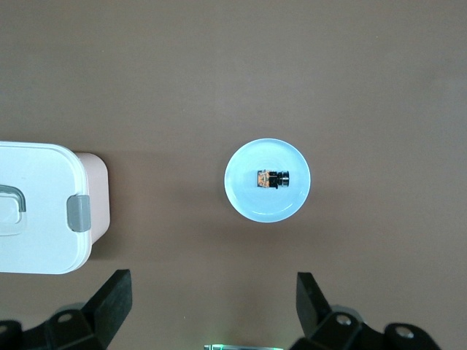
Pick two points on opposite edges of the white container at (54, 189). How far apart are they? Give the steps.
Real size ≈ 23.4 cm
Opposite edges: (54, 145), (54, 273)
Apparent size = 273 − 145 = 128 px
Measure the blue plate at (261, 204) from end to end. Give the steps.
Real size ≈ 18.3 cm
Opposite edges: (225, 180), (310, 180)
Apparent size = 310 − 225 = 85 px
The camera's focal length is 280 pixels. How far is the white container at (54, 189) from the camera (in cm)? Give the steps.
Distance = focal length × real size ÷ apparent size = 280 × 23.4 ÷ 128 = 51.2 cm
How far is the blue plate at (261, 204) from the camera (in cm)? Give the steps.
Distance = focal length × real size ÷ apparent size = 280 × 18.3 ÷ 85 = 60.3 cm
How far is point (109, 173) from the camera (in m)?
0.64
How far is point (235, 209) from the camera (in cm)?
64.2
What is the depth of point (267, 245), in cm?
65.1
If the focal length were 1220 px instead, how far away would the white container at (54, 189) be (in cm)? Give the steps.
Distance = focal length × real size ÷ apparent size = 1220 × 23.4 ÷ 128 = 223.0 cm
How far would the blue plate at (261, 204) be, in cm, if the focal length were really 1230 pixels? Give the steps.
Distance = focal length × real size ÷ apparent size = 1230 × 18.3 ÷ 85 = 264.8 cm
